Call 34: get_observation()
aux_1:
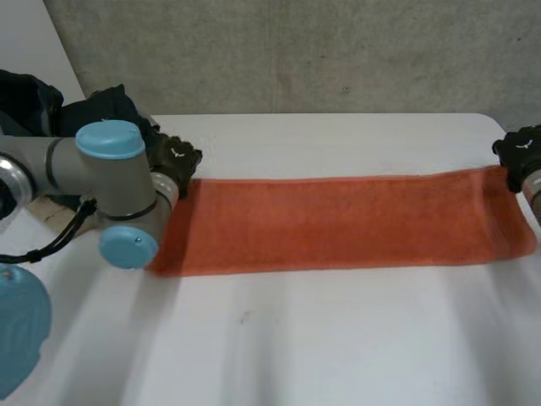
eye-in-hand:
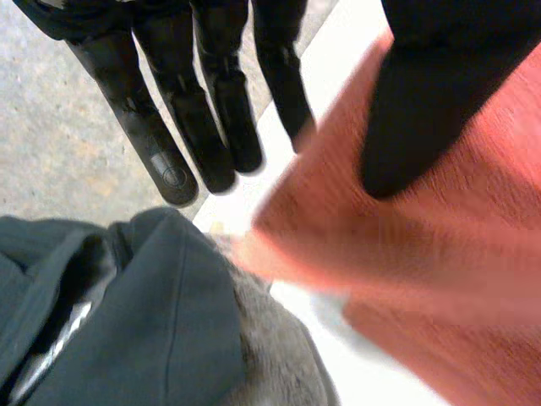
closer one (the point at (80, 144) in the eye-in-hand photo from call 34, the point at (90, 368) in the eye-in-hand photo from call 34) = point at (90, 368) in the eye-in-hand photo from call 34
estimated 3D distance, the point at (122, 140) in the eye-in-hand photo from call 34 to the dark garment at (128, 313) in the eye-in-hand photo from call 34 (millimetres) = 407
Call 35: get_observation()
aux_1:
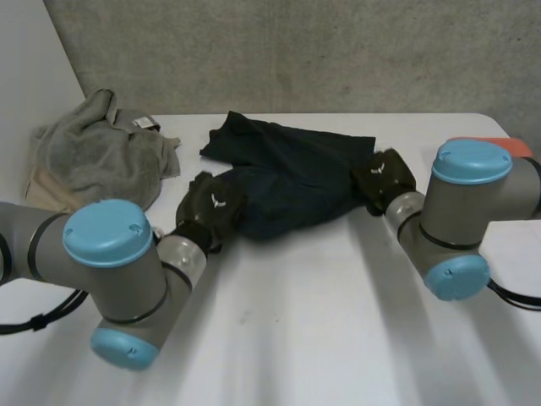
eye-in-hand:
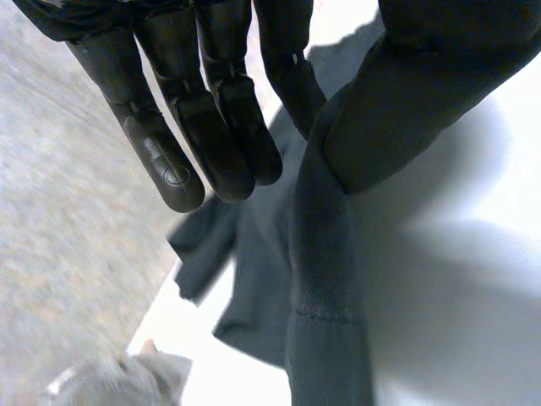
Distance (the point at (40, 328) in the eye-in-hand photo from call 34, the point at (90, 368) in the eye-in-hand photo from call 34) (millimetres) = 52
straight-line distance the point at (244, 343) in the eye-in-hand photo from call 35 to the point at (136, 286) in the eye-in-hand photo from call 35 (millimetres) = 392
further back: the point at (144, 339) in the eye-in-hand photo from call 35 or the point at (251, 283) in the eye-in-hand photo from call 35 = point at (144, 339) in the eye-in-hand photo from call 35
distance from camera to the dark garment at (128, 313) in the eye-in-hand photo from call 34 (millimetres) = 155
